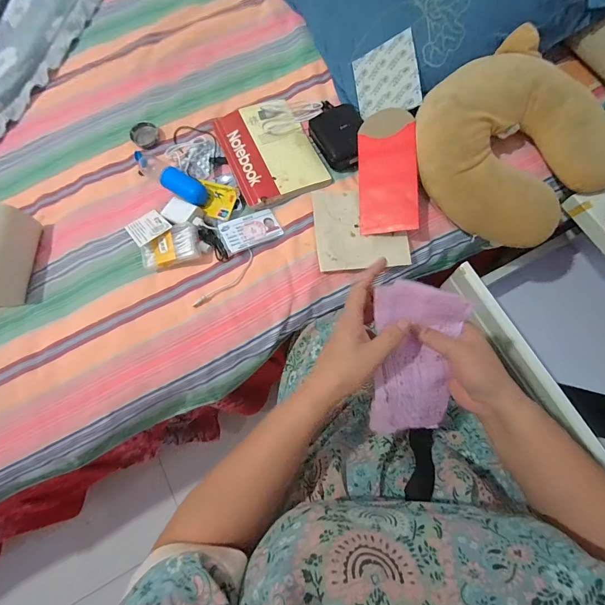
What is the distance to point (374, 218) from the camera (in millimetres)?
509

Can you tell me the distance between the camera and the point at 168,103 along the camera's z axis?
592 millimetres

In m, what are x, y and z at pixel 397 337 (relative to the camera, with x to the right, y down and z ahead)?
(0.093, 0.034, 0.324)

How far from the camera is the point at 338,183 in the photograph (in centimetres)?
53.5

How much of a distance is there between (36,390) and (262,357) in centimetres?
31.8

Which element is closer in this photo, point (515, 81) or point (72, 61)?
point (515, 81)

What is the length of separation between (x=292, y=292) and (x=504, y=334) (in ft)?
1.063

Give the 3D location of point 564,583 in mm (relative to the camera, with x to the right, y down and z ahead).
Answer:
(181, 194, 228)

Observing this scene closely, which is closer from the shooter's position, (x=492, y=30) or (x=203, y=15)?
(x=492, y=30)

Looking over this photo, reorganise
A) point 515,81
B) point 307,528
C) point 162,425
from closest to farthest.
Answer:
point 307,528, point 515,81, point 162,425

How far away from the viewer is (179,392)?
0.498 metres

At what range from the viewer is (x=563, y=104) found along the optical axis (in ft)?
1.536

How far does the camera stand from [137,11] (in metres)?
0.686

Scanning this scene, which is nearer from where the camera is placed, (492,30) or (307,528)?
(307,528)

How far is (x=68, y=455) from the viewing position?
0.487 meters

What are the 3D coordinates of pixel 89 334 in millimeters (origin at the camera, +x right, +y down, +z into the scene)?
(-305, 46, 487)

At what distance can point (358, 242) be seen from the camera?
506 millimetres

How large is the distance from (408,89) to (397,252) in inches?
9.86

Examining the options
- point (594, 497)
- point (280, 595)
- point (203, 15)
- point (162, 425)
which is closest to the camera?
point (280, 595)

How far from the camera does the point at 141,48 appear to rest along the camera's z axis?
64.8cm

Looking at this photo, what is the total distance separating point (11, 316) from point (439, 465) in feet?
2.041

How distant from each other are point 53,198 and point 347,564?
0.640 metres

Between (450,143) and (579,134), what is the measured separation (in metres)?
0.192
